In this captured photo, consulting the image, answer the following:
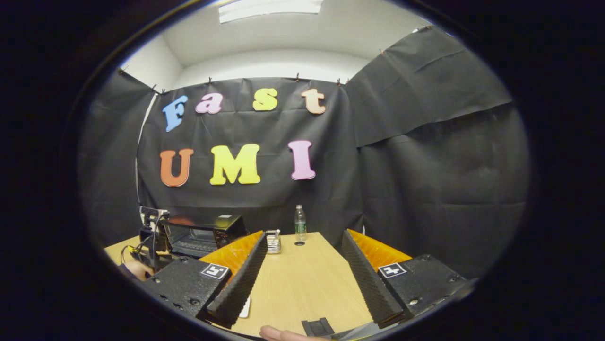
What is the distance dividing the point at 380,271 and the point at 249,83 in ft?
4.937

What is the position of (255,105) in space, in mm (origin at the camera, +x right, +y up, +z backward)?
(-383, 623, -1064)

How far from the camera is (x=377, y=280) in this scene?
0.198ft

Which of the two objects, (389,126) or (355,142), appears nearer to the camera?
(389,126)

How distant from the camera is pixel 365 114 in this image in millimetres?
1008

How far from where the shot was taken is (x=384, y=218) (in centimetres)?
81.9

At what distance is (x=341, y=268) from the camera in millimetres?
463

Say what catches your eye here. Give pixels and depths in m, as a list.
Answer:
- bottle (299, 222): 0.776 m

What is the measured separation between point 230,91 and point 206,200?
104.2 cm

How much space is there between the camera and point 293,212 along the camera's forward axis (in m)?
1.004

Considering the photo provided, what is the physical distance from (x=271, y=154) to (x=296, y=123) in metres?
0.325

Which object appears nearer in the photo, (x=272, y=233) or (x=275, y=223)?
(x=272, y=233)

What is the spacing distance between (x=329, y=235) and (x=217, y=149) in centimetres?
107.4

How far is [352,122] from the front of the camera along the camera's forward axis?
45.10 inches

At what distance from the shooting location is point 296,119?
1095mm

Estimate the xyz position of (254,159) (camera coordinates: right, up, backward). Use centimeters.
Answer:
(-34.4, 11.0, -100.9)

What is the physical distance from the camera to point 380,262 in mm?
82

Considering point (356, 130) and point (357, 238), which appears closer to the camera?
point (357, 238)
